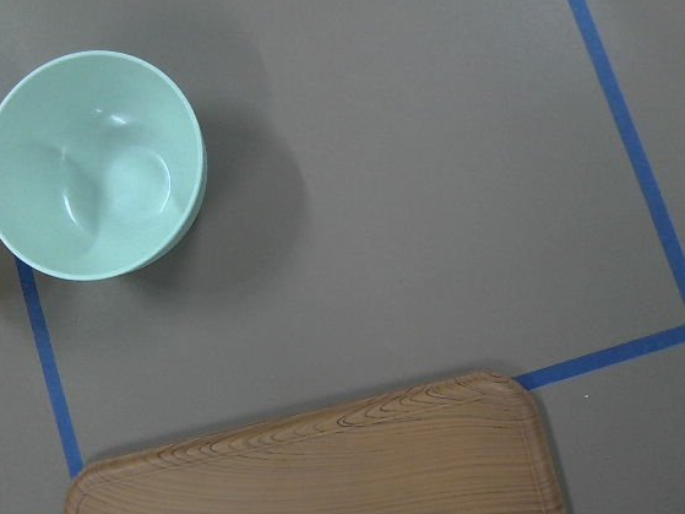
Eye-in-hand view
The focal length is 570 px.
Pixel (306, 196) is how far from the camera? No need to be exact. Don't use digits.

Fifteen inches.

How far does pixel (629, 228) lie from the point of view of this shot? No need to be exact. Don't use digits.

Fourteen inches.

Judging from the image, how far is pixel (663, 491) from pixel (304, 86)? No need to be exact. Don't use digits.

Thirteen inches.

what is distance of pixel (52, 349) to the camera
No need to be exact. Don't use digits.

Fifteen inches.

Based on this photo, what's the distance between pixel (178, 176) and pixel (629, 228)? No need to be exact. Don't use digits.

Eleven inches.

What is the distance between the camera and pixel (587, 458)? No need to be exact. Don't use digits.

Thirteen inches.

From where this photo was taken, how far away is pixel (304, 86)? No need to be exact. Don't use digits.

Fifteen inches.

